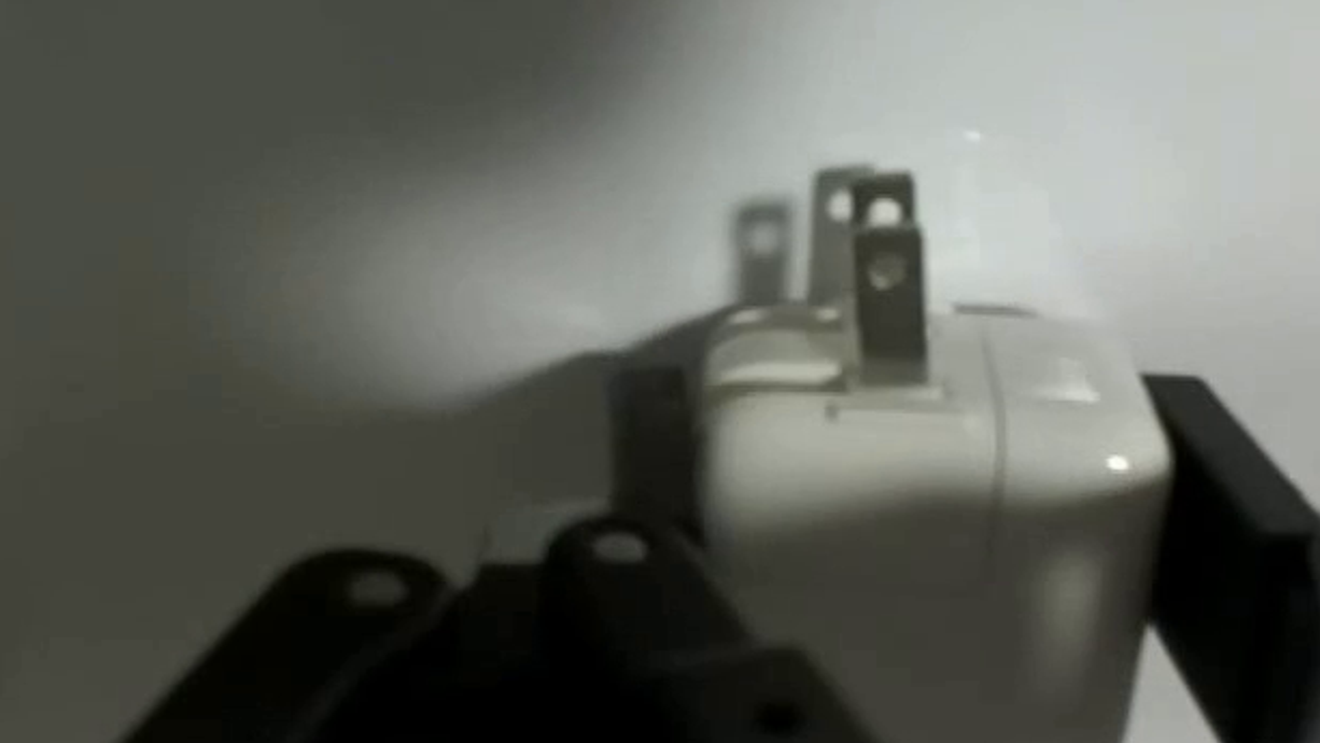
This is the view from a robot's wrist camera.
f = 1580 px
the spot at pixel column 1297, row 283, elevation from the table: 0.0 cm.
